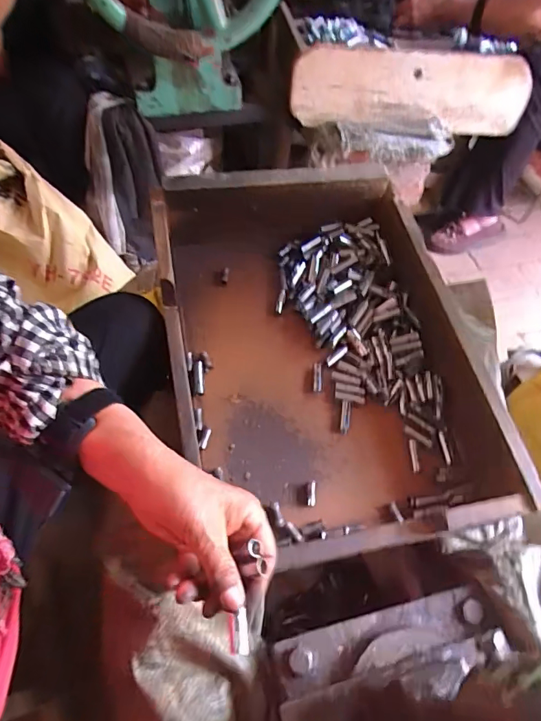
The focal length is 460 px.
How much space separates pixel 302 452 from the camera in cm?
53.0

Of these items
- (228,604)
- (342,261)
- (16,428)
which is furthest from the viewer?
(342,261)

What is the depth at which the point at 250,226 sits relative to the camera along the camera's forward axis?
2.078 ft

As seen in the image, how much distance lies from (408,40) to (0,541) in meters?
1.37

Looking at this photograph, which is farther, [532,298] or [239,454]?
[532,298]

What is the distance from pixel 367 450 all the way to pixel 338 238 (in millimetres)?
302

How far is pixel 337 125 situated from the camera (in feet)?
3.18

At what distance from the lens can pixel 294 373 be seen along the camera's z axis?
1.882ft

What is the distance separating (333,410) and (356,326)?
116mm

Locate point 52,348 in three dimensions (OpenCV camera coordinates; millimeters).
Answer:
(-175, -10, 370)

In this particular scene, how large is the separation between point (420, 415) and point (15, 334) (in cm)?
43.3

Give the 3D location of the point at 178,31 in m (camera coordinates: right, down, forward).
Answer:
(-0.155, -0.557, 0.782)

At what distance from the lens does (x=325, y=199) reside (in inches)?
24.62

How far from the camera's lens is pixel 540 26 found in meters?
1.03

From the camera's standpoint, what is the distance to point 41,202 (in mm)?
763

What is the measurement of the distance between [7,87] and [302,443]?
897 mm

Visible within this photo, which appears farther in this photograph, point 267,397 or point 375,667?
point 267,397

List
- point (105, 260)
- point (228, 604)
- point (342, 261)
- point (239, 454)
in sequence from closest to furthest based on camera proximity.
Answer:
point (228, 604) < point (239, 454) < point (342, 261) < point (105, 260)

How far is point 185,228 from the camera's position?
0.63 meters

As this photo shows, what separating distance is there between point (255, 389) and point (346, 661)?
0.29m

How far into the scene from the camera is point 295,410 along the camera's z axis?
0.55 m

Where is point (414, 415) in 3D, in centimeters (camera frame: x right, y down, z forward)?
(17.2, 6.6, 55.2)

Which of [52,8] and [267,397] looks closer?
[267,397]
